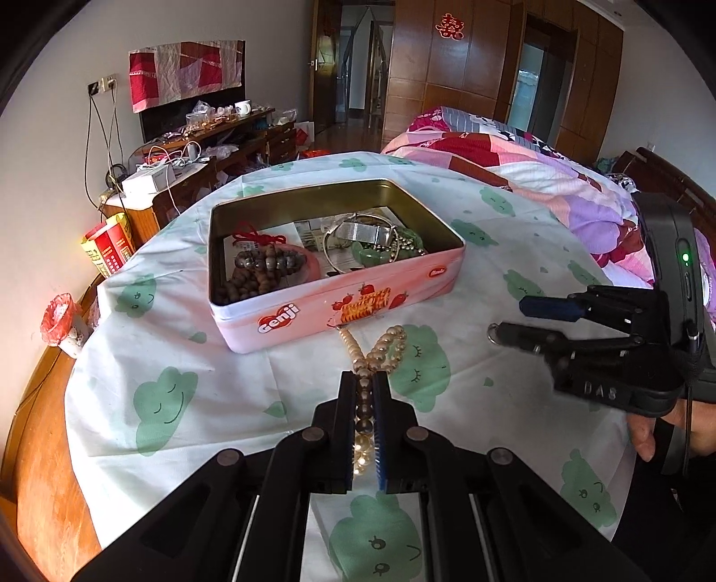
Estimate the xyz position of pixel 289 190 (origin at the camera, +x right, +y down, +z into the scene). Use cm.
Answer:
(-7.3, -12.0, 25.6)

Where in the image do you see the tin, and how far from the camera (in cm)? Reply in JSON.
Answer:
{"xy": [340, 305], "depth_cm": 18.5}

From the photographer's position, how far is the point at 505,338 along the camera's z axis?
0.184 m

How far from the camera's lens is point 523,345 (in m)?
0.163

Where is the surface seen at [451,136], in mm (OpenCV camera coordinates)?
(323, -613, 804)

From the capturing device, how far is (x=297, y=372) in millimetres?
172

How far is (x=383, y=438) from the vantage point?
7.7cm

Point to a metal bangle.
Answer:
(358, 237)

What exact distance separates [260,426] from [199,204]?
311 millimetres

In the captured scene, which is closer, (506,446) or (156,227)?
(506,446)

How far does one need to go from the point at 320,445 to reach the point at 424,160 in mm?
703

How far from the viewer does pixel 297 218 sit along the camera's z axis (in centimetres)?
28.6

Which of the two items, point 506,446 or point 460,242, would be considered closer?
point 506,446

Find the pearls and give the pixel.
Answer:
(380, 349)

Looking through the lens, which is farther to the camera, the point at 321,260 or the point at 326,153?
the point at 326,153

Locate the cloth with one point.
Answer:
(469, 251)

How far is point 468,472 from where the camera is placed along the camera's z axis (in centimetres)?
6.3

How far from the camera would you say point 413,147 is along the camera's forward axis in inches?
26.27

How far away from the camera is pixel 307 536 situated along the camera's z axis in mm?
96

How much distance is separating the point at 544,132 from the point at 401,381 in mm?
3636

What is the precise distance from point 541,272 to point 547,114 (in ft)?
11.345
